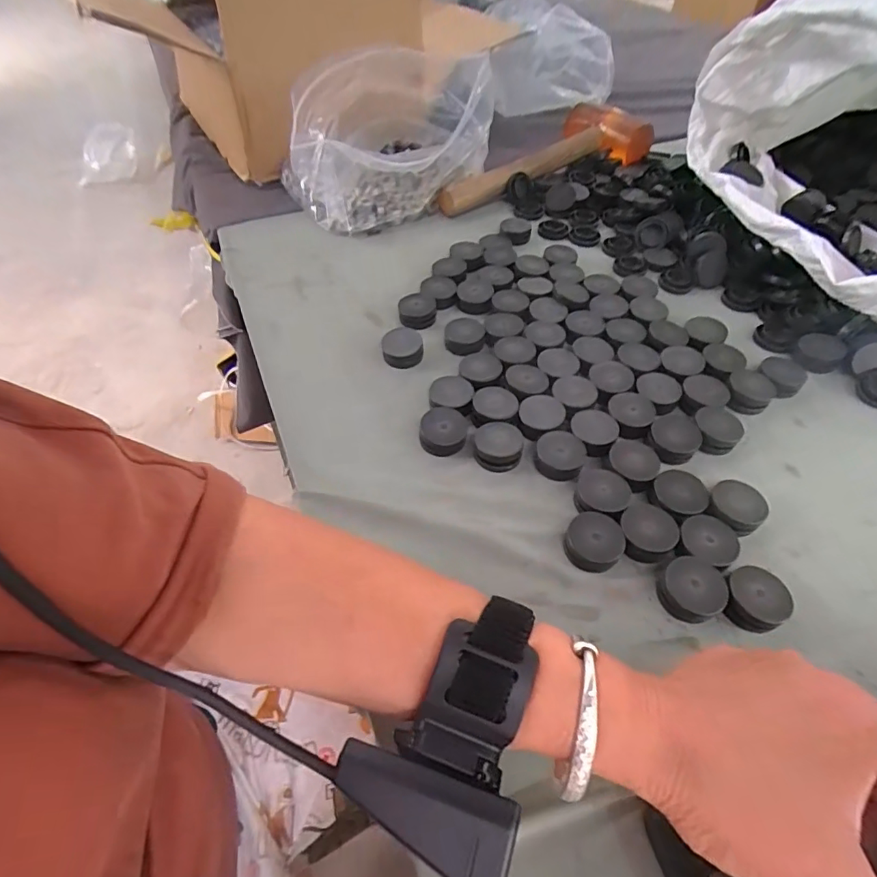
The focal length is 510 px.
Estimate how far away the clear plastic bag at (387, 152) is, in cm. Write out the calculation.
Endpoints: (290, 140), (489, 140)
True span ≈ 22.0 cm
Span in pixels = 489 − 290 = 199 px
Distance from the camera = focal length × true span / span in pixels = 510 × 22.0 / 199 = 56.4 cm
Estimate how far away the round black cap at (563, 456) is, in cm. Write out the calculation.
Endpoints: (534, 455), (586, 455)
True span ≈ 3.6 cm
Span in pixels = 586 − 534 = 52 px
Distance from the camera = focal length × true span / span in pixels = 510 × 3.6 / 52 = 35.3 cm
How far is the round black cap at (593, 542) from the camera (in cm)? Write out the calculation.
Endpoints: (562, 543), (625, 543)
True span ≈ 3.8 cm
Span in pixels = 625 − 562 = 63 px
Distance from the camera = focal length × true span / span in pixels = 510 × 3.8 / 63 = 30.8 cm
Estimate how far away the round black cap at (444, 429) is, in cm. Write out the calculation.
Endpoints: (418, 432), (468, 432)
True span ≈ 3.5 cm
Span in pixels = 468 − 418 = 50 px
Distance from the camera = focal length × true span / span in pixels = 510 × 3.5 / 50 = 35.7 cm
